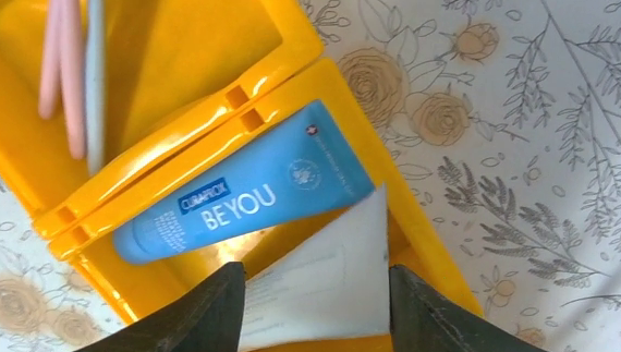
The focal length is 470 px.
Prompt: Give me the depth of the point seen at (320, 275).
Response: about 0.191 m

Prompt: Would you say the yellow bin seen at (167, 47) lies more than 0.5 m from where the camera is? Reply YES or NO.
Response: NO

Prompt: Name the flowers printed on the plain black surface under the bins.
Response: The surface isn't plain black; it's whitish with a printed pattern of brownish, rose-like flowers and grey leaves.

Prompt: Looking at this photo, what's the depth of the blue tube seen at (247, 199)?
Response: about 0.201 m

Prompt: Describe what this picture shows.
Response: Dark gripper fingers are at a pale, flat-sided item in a yellow-orange bin that also holds a blue tube, beside another bin with pink and pale blue stick-like items, all on a floral-patterned surface.

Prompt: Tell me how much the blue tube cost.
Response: The photo doesn't show what the tube cost.

